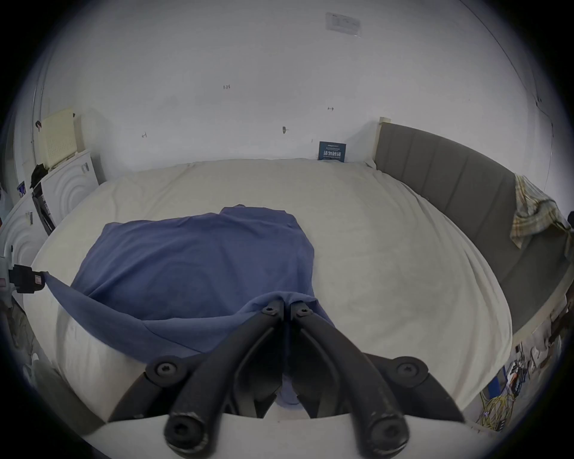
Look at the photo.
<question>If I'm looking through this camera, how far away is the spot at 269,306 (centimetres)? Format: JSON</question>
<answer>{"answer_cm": 10.0}</answer>
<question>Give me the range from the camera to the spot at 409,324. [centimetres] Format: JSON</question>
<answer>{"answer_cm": 21.7}</answer>
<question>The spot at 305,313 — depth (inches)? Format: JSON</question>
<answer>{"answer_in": 3.5}</answer>
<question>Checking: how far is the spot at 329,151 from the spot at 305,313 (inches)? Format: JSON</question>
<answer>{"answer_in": 42.8}</answer>
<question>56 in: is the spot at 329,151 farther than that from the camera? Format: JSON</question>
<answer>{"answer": false}</answer>
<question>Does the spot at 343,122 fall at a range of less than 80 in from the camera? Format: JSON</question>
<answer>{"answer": true}</answer>
